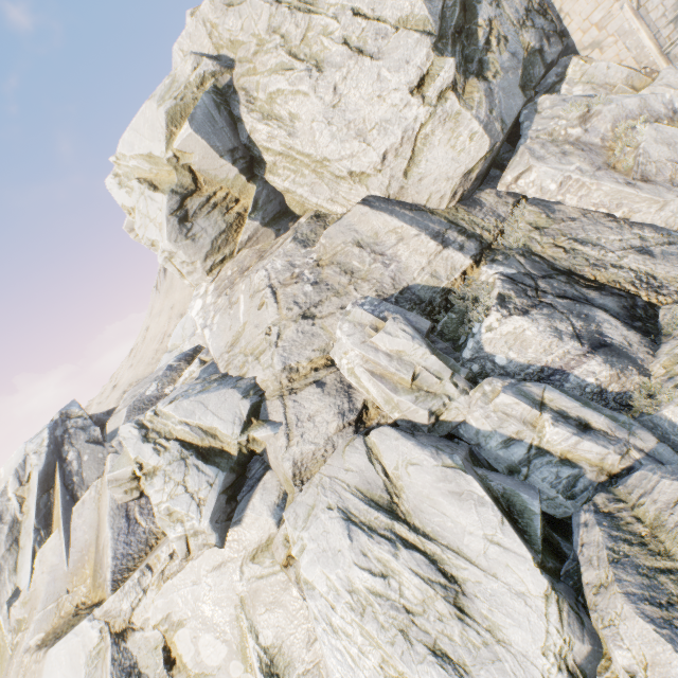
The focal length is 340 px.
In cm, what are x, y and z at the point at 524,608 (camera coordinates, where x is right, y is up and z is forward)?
(288, -417, 525)

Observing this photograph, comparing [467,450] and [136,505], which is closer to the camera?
[467,450]

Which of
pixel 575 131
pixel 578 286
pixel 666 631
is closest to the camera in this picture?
pixel 666 631

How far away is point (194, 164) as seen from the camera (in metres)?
15.0

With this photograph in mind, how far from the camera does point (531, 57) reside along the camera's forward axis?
1361 centimetres

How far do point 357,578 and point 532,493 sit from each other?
3734mm

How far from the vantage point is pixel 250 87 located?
47.6ft

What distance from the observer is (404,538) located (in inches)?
266

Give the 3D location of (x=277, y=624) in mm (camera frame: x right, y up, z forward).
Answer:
(-1438, -6626, 7867)

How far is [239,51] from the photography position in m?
14.7

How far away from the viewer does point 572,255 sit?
10695 millimetres

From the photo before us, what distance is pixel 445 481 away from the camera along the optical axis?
22.5 feet

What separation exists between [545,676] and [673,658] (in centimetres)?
175

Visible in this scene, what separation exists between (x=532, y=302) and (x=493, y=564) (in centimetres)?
661

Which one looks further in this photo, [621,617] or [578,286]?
[578,286]

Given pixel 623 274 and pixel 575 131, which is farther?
pixel 575 131

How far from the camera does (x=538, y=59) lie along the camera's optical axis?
13.7 metres

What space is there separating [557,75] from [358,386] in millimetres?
16065

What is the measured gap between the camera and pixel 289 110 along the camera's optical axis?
13664 mm

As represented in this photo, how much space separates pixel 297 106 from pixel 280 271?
656 cm

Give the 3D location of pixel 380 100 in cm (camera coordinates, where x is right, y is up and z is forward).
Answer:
(152, 867, 1230)

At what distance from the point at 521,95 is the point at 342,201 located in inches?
301

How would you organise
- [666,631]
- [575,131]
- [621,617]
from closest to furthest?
1. [666,631]
2. [621,617]
3. [575,131]
